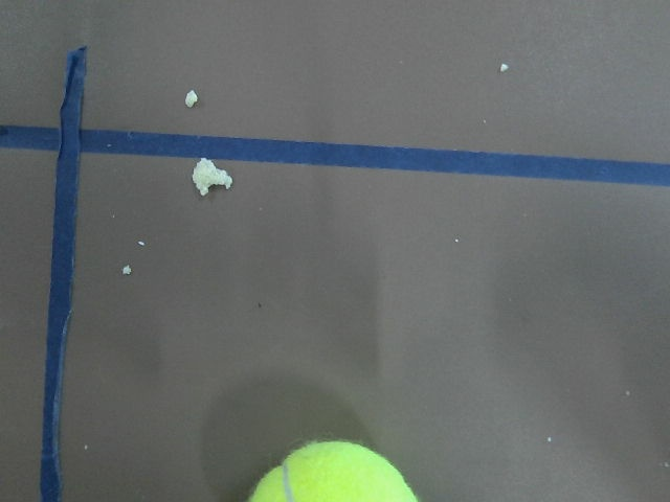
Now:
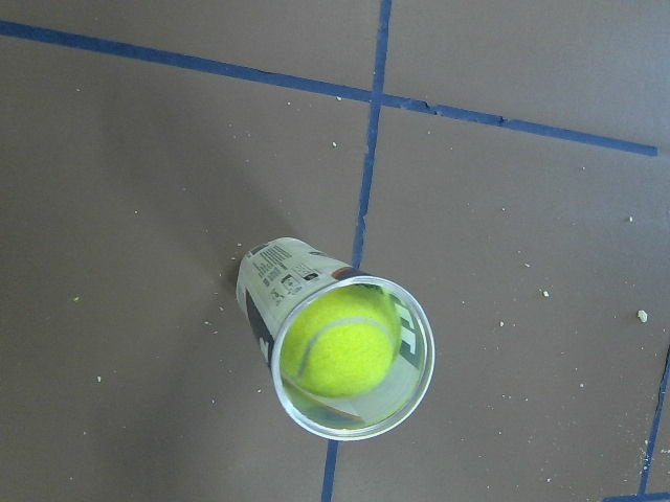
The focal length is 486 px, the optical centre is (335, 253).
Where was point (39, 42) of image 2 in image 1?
[398, 169]
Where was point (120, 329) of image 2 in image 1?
out of view
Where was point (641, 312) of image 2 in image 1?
out of view
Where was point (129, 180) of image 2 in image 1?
[537, 382]
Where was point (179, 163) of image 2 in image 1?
[619, 346]
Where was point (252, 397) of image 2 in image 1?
out of view
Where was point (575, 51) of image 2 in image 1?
out of view
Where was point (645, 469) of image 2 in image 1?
out of view
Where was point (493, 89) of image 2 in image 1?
out of view
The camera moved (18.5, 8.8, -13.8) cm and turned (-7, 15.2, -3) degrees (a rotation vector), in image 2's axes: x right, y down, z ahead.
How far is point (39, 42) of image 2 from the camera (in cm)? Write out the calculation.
In image 1: (398, 169)
Lens distortion: small
With the camera's turn undone = (398, 169) rotated by (7, -15.2, 3) degrees = (274, 106)
Parallax in x = 274 - 39 = 235 px
Pixels from centre = 274 - 335 = -61 px
Depth = (focal length * move right - pixels from centre * move ahead) / parallax = (486 * 18.5 - (-61) * (-13.8)) / 235 = (8991 - 841.8) / 235 = 8149.2 / 235 = 34.7 cm
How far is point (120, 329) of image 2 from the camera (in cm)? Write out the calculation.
In image 1: out of view, so can't triangulate
Depth by eye: about 38.6 cm
